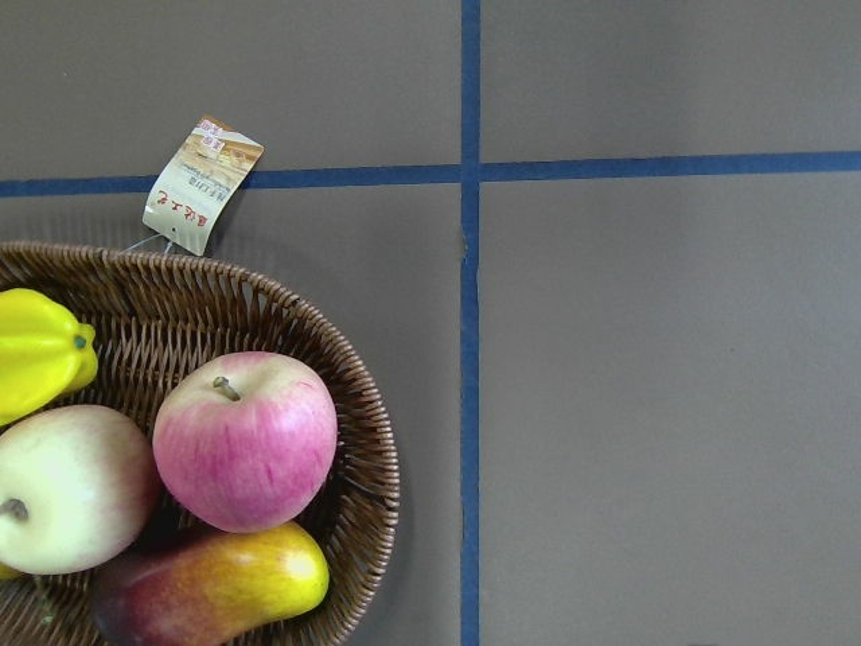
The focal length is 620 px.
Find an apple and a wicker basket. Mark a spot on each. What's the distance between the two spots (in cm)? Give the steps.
Apple: at (246, 427), depth ≈ 26.3 cm
Wicker basket: at (163, 312), depth ≈ 34.3 cm
Offset across the image ≈ 8.6 cm
Depth offset = 34.3 - 26.3 = 8.0 cm
Total distance = √(offset across the image² + depth offset²) = √(8.6² + 8.0²) = 11.7 cm
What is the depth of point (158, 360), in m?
0.353
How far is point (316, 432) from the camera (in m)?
0.278
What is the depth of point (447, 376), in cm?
34.1
